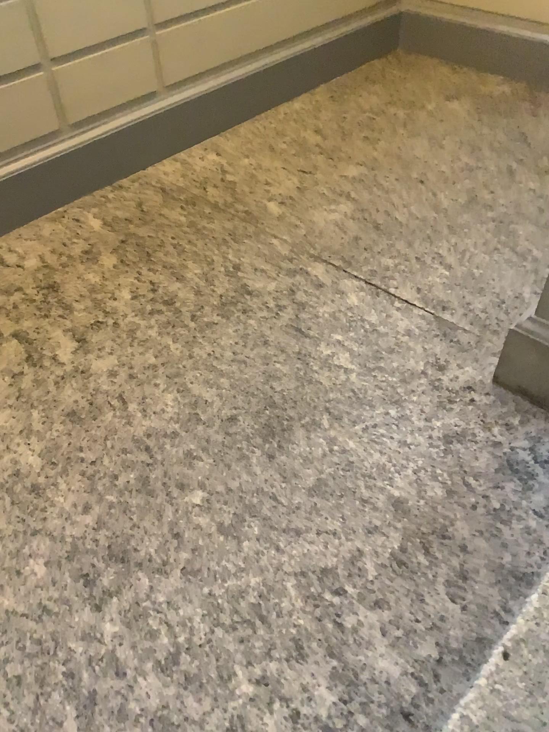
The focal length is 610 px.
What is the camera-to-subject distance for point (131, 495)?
186 centimetres

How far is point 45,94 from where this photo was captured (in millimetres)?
2797

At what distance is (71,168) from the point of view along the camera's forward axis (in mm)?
3010

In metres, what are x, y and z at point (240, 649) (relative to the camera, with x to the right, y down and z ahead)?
(-0.08, 0.73, 1.53)

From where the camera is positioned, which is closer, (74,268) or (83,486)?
(83,486)

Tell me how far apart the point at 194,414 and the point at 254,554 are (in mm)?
564

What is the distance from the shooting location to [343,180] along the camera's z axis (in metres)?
3.19

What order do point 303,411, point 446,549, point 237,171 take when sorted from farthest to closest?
point 237,171 > point 303,411 > point 446,549

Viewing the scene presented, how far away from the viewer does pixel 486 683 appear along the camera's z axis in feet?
4.35

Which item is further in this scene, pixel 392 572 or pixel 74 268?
pixel 74 268

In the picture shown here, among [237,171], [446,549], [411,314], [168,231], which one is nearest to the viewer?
[446,549]

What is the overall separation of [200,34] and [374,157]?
3.77 ft

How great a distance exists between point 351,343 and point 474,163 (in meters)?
1.60

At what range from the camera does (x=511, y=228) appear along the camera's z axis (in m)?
2.81

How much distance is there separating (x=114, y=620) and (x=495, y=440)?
4.14ft

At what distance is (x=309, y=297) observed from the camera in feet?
8.25

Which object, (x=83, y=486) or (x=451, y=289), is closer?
(x=83, y=486)

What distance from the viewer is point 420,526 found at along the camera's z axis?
175cm

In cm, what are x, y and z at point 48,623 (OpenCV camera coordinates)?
(-59, 70, 159)

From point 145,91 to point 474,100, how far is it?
2081 millimetres

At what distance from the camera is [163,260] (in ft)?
8.95

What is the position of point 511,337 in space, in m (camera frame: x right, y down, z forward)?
(0.80, -0.07, 2.04)

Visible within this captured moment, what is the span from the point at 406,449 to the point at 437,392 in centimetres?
28
